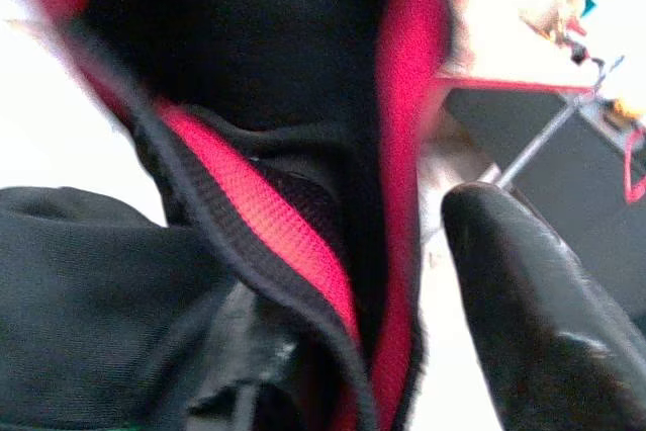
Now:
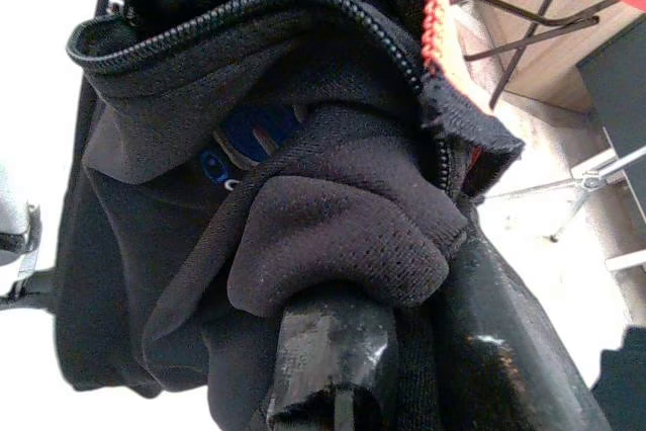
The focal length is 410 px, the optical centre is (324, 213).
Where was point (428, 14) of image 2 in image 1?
moved
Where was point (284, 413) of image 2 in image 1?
on the gripper
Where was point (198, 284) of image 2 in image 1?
on the gripper
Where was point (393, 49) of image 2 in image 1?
moved
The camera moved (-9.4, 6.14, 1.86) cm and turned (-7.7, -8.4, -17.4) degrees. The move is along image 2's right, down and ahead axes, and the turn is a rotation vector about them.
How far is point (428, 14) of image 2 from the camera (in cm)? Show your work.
In image 1: it moved, so can't triangulate
Depth ≈ 6.7 cm
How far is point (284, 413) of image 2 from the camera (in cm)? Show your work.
In image 1: it moves with the camera, so can't triangulate
Depth ≈ 5.4 cm
